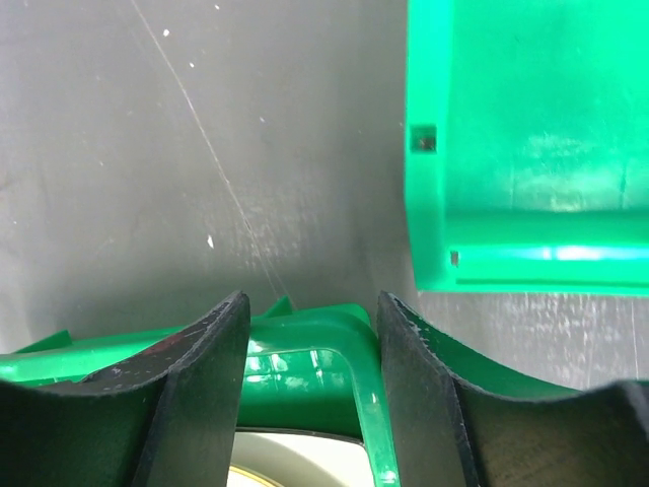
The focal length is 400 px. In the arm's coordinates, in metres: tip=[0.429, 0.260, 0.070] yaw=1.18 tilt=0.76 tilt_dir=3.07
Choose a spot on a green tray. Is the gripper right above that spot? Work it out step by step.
Green tray: pixel (528, 100)
Where the gripper would land: (345, 272)
Offset right in the picture: about 0.076 m
Offset up in the picture: about 0.077 m
Picture right, in the arm's axes = (cos(yaw), sin(yaw)) = (cos(1.18), sin(1.18)) = (0.381, 0.925)
Picture up, in the arm's axes = (-sin(yaw), cos(yaw)) = (-0.925, 0.381)
Move = offset right * picture right + offset up * picture up = 0.076 * (0.381, 0.925) + 0.077 * (-0.925, 0.381) = (-0.042, 0.100) m
Target = tip + move = (0.429, 0.260) + (-0.042, 0.100) = (0.387, 0.360) m
Distance to move = sqrt((-0.042)^2 + 0.100^2) = 0.108 m
Lined up (within 0.02 m)? 0.108 >= 0.02, so no
